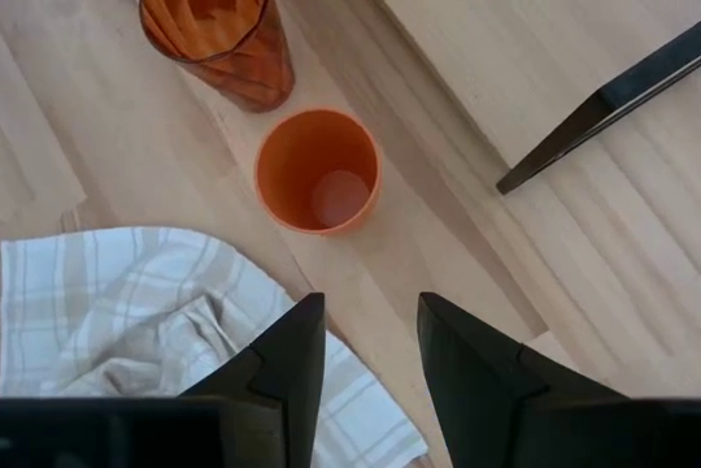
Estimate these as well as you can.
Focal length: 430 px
Which way must you shift to be aligned with the smaller orange cup: left or right?
=> left
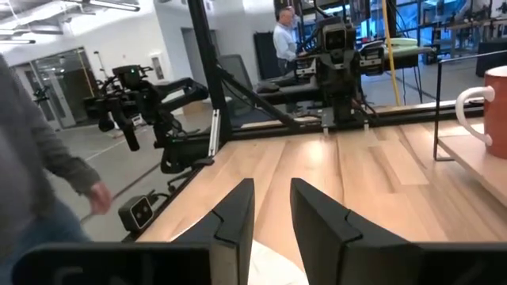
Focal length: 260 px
Which way must you shift to be aligned with the mug: left or right?
=> right
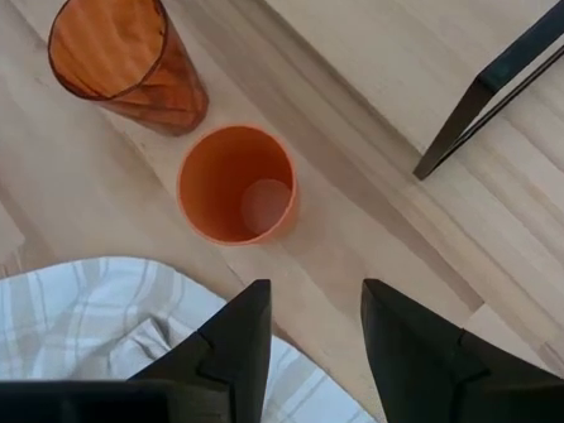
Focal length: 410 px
Which way must you shift to be aligned with the smaller orange cup at pixel <238, 183>: left or right?
=> left
